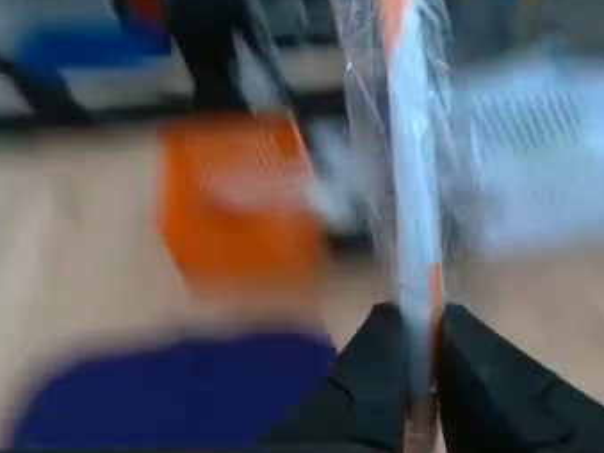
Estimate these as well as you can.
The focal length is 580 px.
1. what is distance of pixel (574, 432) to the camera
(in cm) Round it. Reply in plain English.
From the lens, pixel (574, 432) is about 6 cm away.
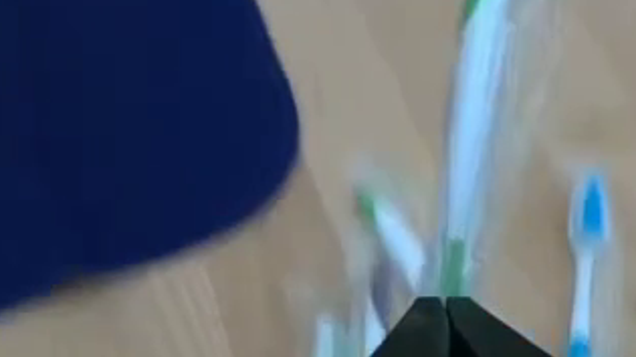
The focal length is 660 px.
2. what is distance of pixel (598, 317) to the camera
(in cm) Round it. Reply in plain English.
From the lens, pixel (598, 317) is about 22 cm away.
